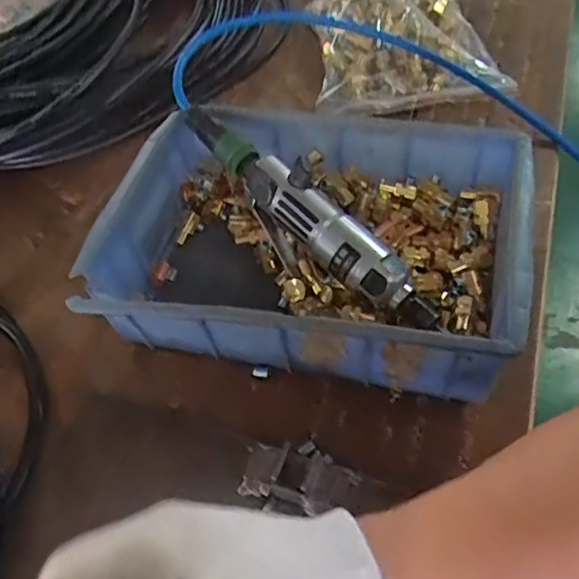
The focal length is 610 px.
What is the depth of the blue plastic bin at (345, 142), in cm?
45.8
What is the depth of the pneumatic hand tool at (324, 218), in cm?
45.6
